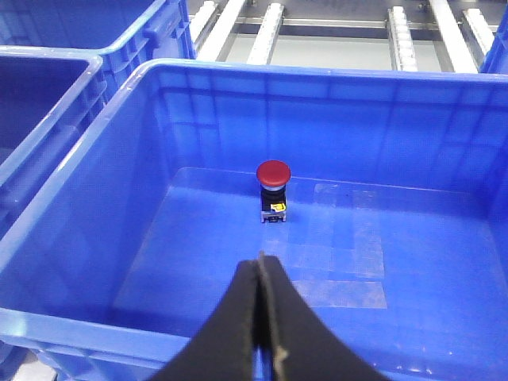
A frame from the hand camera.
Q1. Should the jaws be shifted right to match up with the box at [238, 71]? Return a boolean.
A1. false

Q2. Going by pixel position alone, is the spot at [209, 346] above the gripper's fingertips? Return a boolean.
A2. false

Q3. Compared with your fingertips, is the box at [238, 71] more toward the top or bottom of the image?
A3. top

